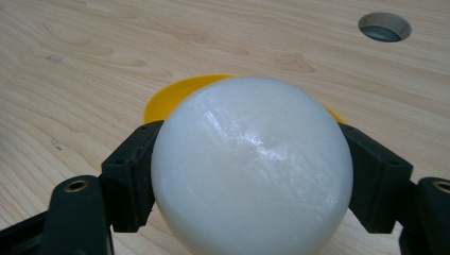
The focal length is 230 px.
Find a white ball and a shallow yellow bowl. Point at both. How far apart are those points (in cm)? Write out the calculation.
White ball: pixel (252, 169), depth ≈ 6.8 cm
Shallow yellow bowl: pixel (171, 95), depth ≈ 15.6 cm
Gap in the image plane ≈ 5.6 cm
Depth gap = 15.6 - 6.8 = 8.8 cm
Total distance = sqrt(gap in the image plane^2 + depth gap^2) = sqrt(5.6^2 + 8.8^2) = 10.4 cm
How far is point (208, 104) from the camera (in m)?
0.077
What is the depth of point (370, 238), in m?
0.144
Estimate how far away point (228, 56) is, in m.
0.243
